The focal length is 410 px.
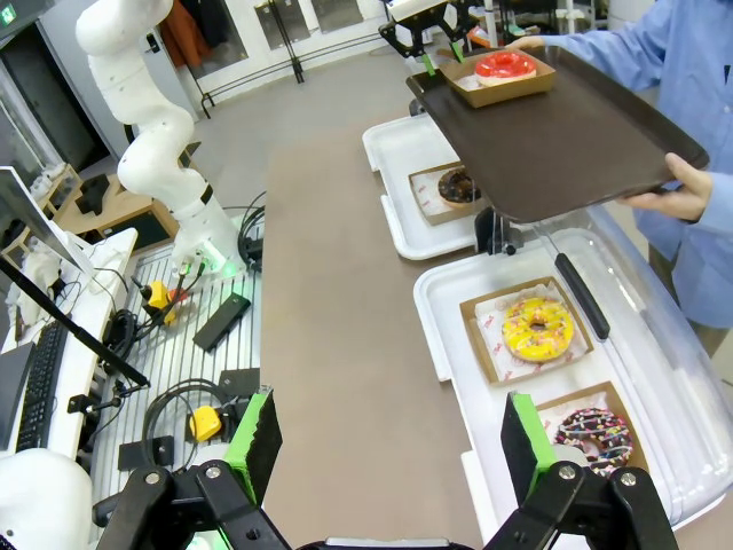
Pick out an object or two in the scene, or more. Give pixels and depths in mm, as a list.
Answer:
- red-glazed donut [504,64]: 528 mm
- white tray [441,311]: 588 mm
- dark tray [573,138]: 456 mm
- sprinkled donut [592,435]: 389 mm
- bench [345,288]: 679 mm
- yellow donut [538,327]: 505 mm

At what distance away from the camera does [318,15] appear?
3.516 meters

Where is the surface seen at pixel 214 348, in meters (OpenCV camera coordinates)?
(-0.335, 0.139, 0.862)

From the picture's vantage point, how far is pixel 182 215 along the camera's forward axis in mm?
906

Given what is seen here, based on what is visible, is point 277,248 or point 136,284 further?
point 136,284

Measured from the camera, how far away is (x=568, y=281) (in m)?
0.342

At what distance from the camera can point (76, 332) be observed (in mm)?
578

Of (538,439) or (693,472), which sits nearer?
(538,439)

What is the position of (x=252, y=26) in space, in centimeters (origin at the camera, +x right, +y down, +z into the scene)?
(-113.2, -254.1, 342.8)

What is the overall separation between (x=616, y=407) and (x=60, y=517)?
89.7 centimetres

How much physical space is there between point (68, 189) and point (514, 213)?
3569mm

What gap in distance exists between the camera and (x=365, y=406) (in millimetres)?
538

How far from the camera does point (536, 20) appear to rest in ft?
8.143

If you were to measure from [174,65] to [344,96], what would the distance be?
5.917 ft

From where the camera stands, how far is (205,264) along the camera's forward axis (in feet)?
3.224

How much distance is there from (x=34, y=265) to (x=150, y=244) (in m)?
1.611

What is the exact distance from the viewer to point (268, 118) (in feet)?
10.851

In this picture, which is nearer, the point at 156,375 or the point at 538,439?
the point at 538,439
